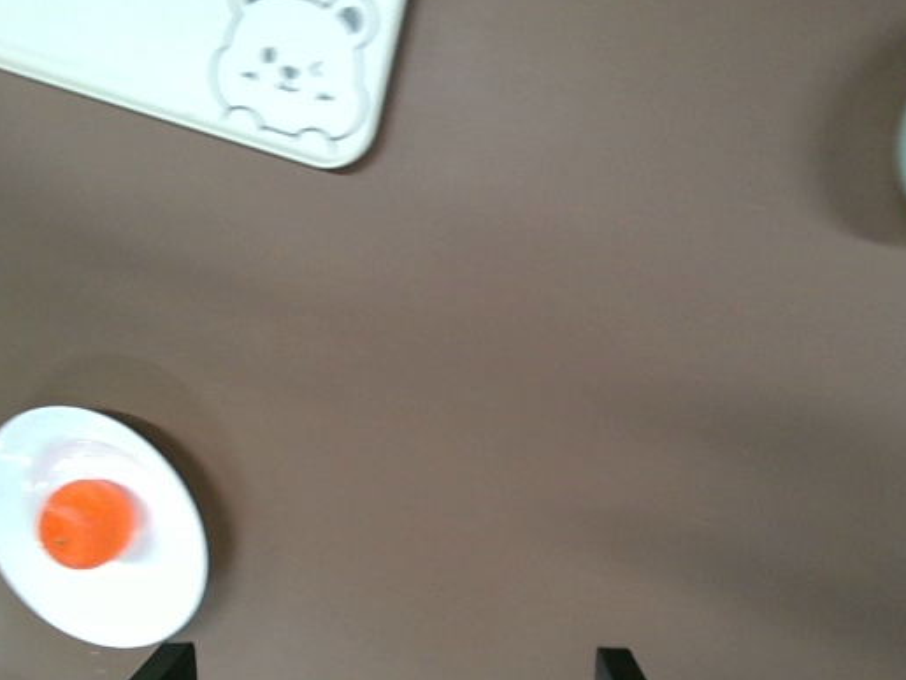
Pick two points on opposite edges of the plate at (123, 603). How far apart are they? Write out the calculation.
Real span: about 22.7 cm
Opposite edges: (1, 426), (180, 627)
Apparent span = sqrt((180 - 1)^2 + (627 - 426)^2) = 269 px
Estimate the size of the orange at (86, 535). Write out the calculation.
Real span: about 7.2 cm
Opposite edges: (86, 480), (86, 568)
Apparent span = 568 - 480 = 88 px
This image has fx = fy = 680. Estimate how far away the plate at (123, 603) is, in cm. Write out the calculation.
Depth = focal length * real span / apparent span = 680 * 22.7 / 269 = 57.4 cm
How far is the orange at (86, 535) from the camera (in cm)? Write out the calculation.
Depth = focal length * real span / apparent span = 680 * 7.2 / 88 = 55.6 cm
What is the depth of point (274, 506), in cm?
56.5
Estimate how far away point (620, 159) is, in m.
0.430
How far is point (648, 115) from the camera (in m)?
0.419
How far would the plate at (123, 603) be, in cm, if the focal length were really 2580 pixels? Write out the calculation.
Depth = focal length * real span / apparent span = 2580 * 22.7 / 269 = 217.7 cm
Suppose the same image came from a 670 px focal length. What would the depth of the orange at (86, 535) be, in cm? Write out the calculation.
Depth = focal length * real span / apparent span = 670 * 7.2 / 88 = 54.8 cm
